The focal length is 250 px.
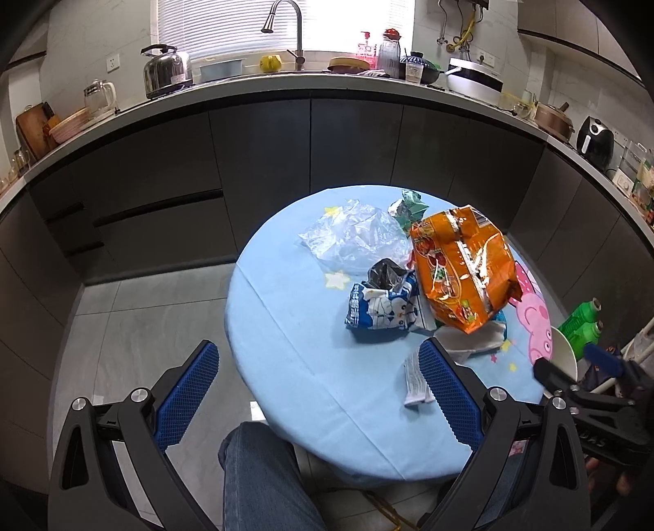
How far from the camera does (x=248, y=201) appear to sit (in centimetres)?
92.6

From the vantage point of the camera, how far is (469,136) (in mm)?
839

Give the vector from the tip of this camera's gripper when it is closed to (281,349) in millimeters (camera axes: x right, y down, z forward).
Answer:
(-47, 54, 157)

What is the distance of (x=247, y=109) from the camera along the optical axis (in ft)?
2.170

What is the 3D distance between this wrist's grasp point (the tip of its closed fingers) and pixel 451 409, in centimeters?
7.6

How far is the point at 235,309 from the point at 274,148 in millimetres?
675

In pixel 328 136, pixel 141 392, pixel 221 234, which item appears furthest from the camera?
pixel 221 234

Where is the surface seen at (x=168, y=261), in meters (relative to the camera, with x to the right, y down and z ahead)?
(-0.731, -0.064, 1.045)

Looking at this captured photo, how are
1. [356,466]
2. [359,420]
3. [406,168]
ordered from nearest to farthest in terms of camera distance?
[356,466], [359,420], [406,168]

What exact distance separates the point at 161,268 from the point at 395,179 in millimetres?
1165

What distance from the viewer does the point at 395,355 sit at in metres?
0.287

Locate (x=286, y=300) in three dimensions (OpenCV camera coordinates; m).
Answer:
(-0.047, 0.034, 0.337)

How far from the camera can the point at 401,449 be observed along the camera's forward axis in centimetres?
20.7

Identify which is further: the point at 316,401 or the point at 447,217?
the point at 447,217

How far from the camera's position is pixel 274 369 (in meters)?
0.270

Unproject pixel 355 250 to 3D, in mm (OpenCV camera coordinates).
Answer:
(51, -34, 361)

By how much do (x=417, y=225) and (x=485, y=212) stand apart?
1276 mm

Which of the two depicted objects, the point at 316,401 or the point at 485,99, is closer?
the point at 316,401

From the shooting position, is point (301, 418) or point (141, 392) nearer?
point (141, 392)

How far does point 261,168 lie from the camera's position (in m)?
0.837

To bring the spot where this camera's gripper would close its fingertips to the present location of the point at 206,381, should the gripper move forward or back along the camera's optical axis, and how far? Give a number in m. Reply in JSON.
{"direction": "back", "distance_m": 0.036}

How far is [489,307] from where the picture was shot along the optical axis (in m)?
0.246

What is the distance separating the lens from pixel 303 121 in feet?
2.403

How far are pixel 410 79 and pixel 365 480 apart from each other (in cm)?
128.4

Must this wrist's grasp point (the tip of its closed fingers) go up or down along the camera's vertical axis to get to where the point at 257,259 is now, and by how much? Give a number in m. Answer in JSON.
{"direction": "up", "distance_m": 0.058}

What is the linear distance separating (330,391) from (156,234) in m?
1.034

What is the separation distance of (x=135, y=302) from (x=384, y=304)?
119.3 cm
